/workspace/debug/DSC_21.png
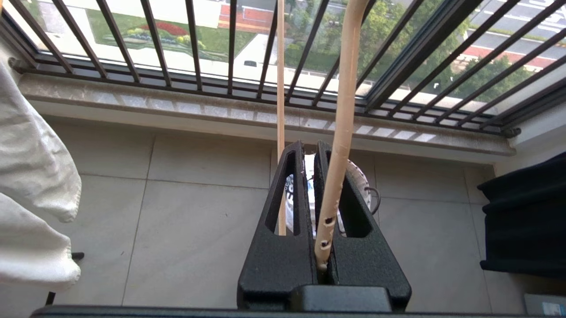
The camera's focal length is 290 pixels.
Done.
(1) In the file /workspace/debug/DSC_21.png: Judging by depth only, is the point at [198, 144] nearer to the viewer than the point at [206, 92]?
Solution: no
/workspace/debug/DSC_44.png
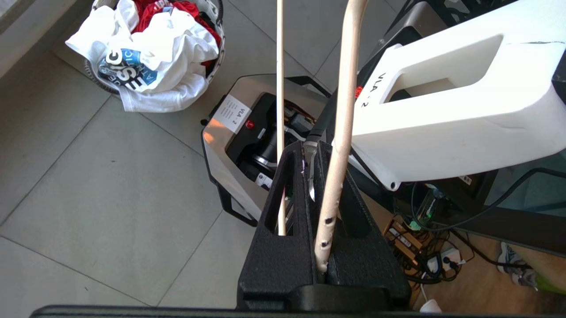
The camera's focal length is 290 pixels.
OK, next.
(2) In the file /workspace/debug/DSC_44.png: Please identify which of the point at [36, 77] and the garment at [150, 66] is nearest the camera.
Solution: the garment at [150, 66]
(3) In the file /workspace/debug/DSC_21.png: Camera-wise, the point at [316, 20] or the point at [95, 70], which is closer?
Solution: the point at [316, 20]
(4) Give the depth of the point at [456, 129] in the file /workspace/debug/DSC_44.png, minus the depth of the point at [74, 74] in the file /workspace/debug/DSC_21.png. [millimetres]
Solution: -831 mm
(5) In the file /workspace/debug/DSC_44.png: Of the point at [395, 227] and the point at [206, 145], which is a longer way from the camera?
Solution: the point at [395, 227]
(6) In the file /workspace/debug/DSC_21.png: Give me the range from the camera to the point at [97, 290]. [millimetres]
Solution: 1174 mm
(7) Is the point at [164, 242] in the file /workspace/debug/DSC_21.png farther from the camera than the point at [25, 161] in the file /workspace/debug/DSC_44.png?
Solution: yes
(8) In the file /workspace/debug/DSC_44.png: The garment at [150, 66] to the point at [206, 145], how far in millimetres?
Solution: 293 mm
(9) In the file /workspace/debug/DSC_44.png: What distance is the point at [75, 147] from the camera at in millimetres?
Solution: 1003 mm
